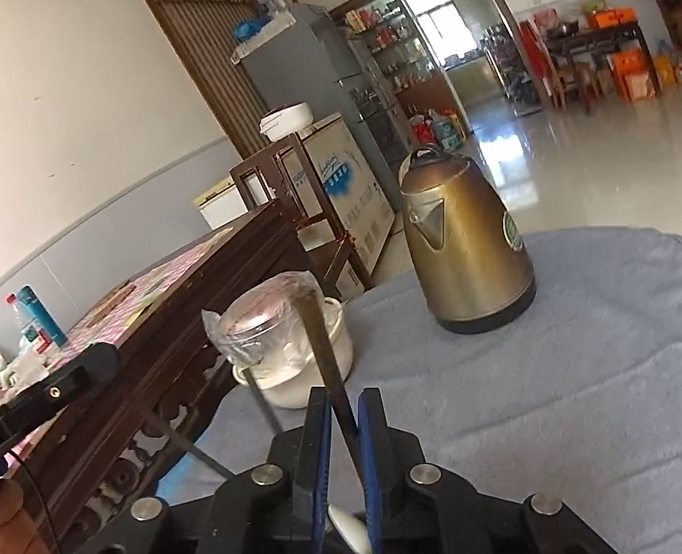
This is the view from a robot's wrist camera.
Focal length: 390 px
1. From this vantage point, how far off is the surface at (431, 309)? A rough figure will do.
518 mm.
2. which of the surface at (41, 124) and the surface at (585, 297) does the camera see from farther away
The surface at (41, 124).
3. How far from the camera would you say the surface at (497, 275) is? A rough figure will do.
444 mm.
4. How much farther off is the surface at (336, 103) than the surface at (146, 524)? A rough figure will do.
2612 mm.
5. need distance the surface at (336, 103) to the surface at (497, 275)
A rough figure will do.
2570 mm.
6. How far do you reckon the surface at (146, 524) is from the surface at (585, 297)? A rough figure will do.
496 mm.
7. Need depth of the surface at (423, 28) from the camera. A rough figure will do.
3792 mm.
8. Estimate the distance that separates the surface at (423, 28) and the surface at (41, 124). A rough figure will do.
4019 mm.
